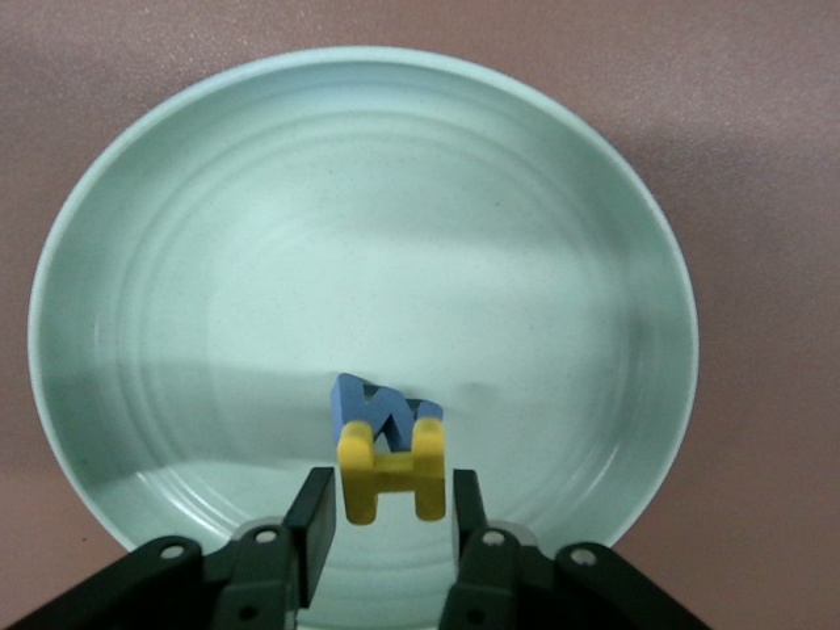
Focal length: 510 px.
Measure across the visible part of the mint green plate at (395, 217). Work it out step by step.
Physical size ≈ 18.3 cm
Edges: (33, 296), (692, 301)
Size in pixels = sqrt((692 - 33)^2 + (301 - 296)^2) = 659 px
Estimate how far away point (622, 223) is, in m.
0.145
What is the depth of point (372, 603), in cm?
19.7
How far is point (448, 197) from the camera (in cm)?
15.6
